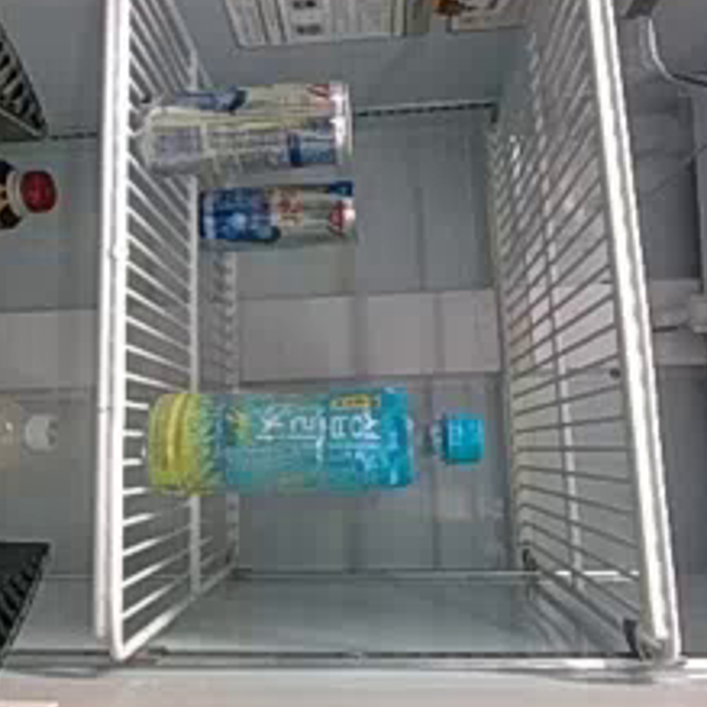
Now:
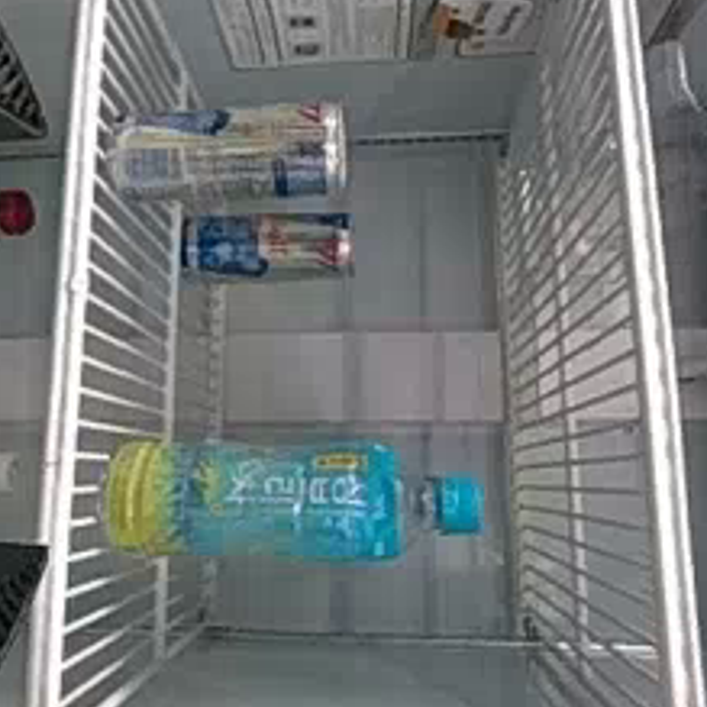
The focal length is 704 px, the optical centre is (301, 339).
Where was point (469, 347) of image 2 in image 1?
[467, 304]
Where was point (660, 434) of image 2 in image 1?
[635, 366]
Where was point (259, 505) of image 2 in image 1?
[286, 441]
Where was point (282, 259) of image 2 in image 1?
[293, 227]
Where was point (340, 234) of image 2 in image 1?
[345, 201]
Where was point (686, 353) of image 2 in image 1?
[668, 303]
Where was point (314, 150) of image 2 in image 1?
[324, 124]
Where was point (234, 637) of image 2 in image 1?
[256, 578]
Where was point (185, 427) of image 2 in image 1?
[207, 384]
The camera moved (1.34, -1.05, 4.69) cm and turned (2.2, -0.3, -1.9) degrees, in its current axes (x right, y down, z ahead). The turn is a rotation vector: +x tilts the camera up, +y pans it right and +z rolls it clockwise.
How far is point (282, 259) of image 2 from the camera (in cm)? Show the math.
Same point in image 1: (293, 227)
Lens distortion: small
Corrected for the turn = (293, 227) rotated by (-2.2, 0.3, 1.9) degrees = (300, 254)
Disparity in x = 300 − 282 = 18 px
Pixels from centre = 300 − 301 = -1 px
Depth = (focal length × move right − pixels from centre × move ahead) ÷ disparity = (704 × 1.34 − (-1) × 4.69) ÷ 18 = (943.36 − (-4.69)) ÷ 18 = 948.05 ÷ 18 = 52.7 cm
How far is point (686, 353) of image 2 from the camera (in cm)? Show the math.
Same point in image 1: (668, 303)
Lens distortion: small
Corrected for the turn = (668, 303) rotated by (-2.2, 0.3, 1.9) degrees = (673, 342)
Disparity in x = 673 − 686 = -13 px
Pixels from centre = 673 − 301 = 372 px
Depth = (focal length × move right − pixels from centre × move ahead) ÷ disparity = (704 × 1.34 − 372 × 4.69) ÷ (-13) = (943.36 − 1744.68) ÷ (-13) = -801.32 ÷ (-13) = 61.6 cm
